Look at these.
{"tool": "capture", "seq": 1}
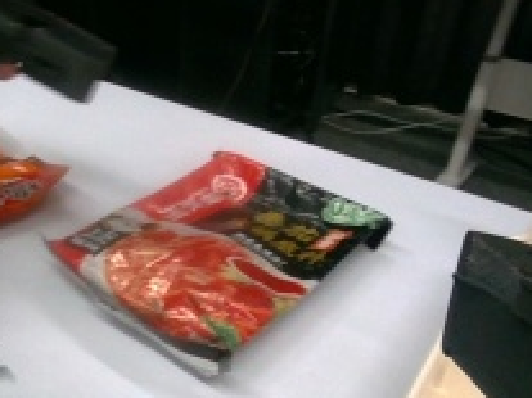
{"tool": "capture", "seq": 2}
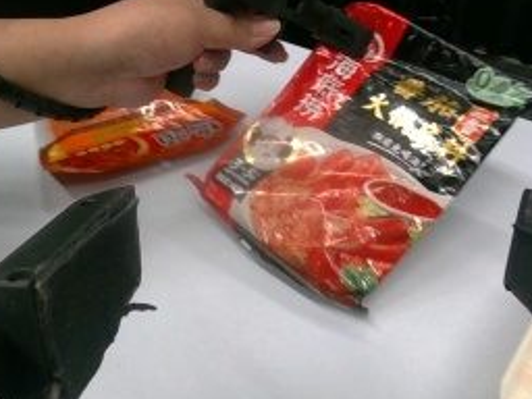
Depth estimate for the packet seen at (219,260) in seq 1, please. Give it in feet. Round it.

1

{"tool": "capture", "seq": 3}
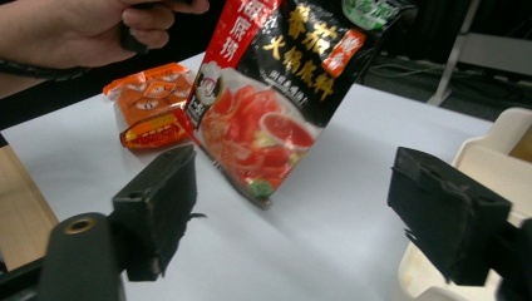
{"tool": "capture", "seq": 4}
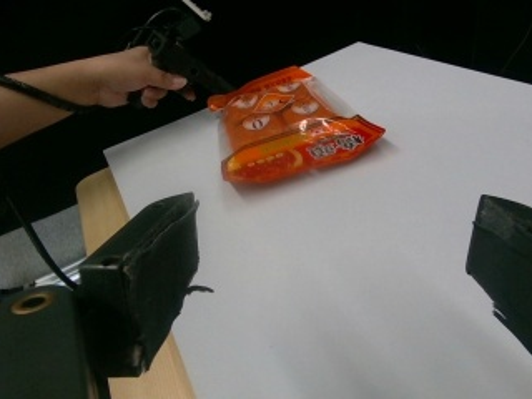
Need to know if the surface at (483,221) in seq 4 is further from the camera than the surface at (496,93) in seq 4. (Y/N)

N

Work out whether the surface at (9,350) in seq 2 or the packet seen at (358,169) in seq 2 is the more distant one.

packet seen at (358,169) in seq 2

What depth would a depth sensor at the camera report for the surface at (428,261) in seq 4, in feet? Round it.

1

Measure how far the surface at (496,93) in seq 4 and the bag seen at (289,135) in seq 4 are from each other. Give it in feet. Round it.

1

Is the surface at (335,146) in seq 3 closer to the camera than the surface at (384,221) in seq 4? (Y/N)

N

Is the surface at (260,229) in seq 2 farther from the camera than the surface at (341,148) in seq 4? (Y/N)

N

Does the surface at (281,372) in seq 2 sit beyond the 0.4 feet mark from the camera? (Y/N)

Y

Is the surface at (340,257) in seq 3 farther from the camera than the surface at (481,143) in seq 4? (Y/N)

N

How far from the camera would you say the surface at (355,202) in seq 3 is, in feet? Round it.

1

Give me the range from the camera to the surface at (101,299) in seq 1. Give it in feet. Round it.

1

